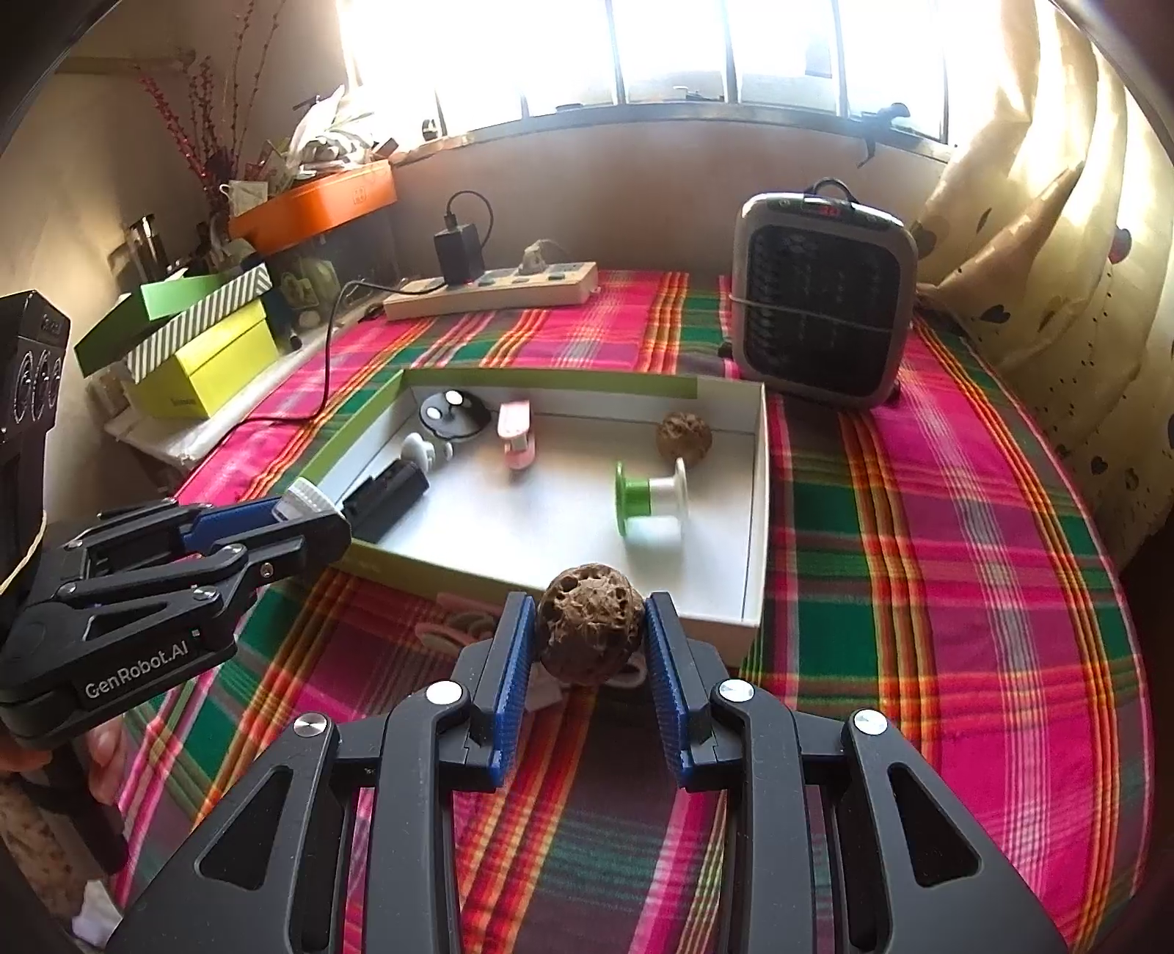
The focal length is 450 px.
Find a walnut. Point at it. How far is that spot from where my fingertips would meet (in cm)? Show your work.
Where the fingertips would meet: pixel (586, 617), depth ≈ 12.9 cm
Walnut: pixel (588, 630), depth ≈ 10.1 cm
Ahead = object depth - fingertip depth = 10.1 - 12.9 = -2.8 cm
Right of the fingertips ≈ 0.0 cm
Down from the fingertips ≈ -0.5 cm
Distance = sqrt(ahead^2 + right^2 + down^2) = sqrt((-2.8)^2 + 0.0^2 + (-0.5)^2) = 2.8 cm
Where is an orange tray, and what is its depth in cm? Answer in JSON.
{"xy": [328, 203], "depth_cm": 43.1}
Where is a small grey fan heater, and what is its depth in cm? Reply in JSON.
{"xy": [825, 273], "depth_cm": 20.7}
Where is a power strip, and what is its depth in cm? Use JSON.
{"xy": [572, 282], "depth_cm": 41.1}
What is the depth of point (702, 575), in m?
0.186
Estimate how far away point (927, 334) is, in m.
0.346
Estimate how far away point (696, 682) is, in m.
0.079
